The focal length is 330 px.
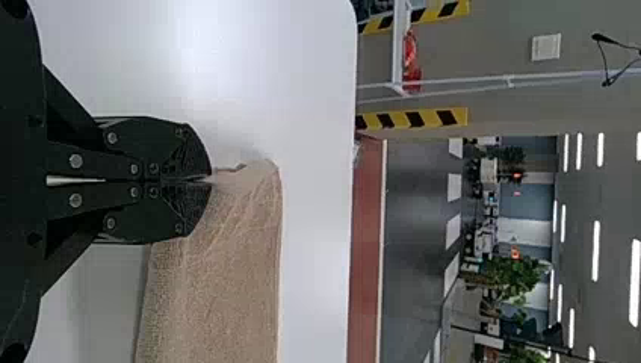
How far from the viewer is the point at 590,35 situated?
1598 mm

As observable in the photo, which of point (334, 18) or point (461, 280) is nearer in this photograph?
point (334, 18)

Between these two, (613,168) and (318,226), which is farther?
(613,168)

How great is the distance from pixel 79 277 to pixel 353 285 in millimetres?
2691

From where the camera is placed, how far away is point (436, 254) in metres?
5.63

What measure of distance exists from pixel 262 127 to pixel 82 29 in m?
0.16

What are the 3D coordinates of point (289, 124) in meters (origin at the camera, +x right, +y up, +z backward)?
(-0.035, 0.062, -0.365)

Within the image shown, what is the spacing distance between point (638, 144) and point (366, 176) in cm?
493.7

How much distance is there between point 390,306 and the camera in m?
3.54

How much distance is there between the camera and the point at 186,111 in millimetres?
252

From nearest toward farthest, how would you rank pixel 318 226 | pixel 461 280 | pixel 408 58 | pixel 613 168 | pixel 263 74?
1. pixel 263 74
2. pixel 318 226
3. pixel 408 58
4. pixel 613 168
5. pixel 461 280

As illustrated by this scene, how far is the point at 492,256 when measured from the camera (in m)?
9.07

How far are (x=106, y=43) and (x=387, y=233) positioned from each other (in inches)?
132.72

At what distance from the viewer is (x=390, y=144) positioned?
3352mm

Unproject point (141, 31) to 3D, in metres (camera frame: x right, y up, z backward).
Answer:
(-0.121, 0.101, -0.219)

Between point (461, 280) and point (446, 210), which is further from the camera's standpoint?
point (461, 280)

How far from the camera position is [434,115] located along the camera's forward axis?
6.484 feet

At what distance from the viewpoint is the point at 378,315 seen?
324.4 cm

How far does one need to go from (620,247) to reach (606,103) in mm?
5775

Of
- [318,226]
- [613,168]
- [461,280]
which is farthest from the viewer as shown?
[461,280]

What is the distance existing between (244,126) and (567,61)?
196.8 centimetres

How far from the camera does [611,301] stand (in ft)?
19.55

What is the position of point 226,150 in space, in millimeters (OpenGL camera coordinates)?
(-83, 26, -287)
